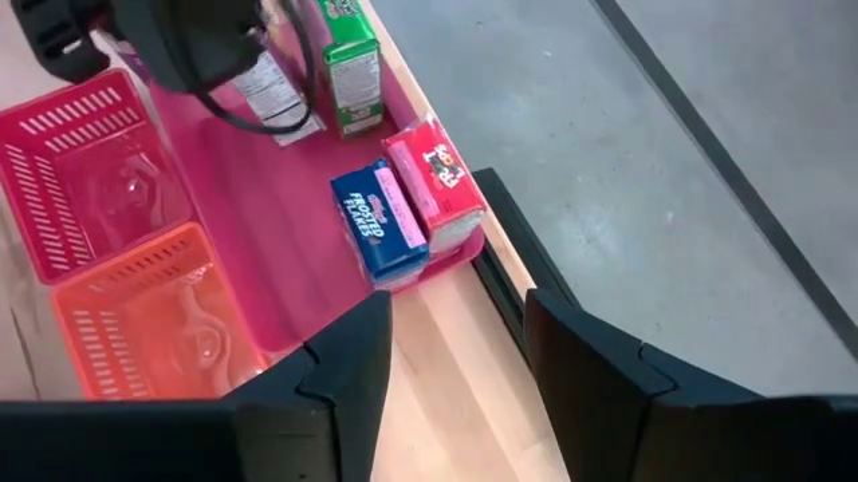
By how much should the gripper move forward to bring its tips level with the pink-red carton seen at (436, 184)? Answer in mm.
172
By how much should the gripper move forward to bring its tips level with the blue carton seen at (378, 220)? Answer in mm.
153
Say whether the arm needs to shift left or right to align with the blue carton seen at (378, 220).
left
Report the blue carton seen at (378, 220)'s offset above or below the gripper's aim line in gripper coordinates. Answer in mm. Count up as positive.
-25
